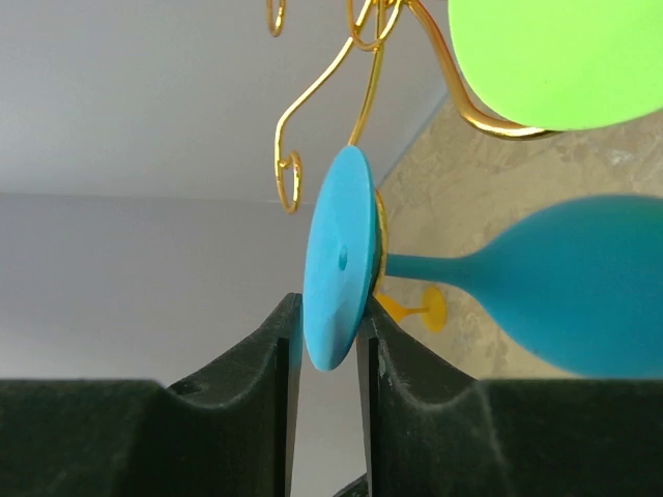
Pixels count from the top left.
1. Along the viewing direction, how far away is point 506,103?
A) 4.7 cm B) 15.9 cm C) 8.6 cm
C
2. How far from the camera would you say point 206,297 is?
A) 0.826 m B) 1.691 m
A
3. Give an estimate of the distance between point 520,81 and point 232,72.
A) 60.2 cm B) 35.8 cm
A
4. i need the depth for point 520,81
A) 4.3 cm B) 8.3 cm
B
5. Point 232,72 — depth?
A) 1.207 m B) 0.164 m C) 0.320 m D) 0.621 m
D
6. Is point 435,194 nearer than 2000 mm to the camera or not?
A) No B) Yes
B
